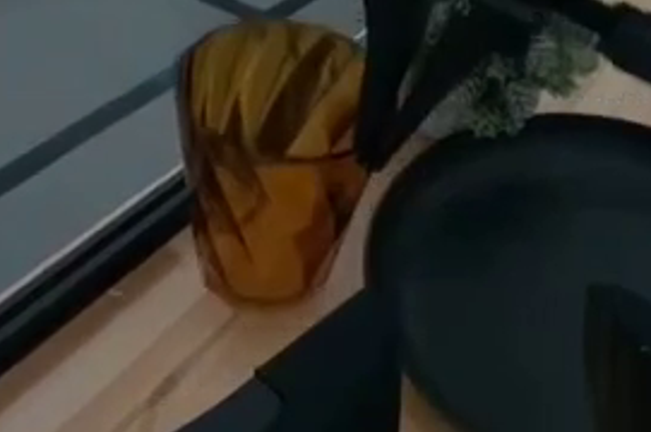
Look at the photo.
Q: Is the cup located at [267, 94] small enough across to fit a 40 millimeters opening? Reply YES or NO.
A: NO
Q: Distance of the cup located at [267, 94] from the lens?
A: 0.318 meters.
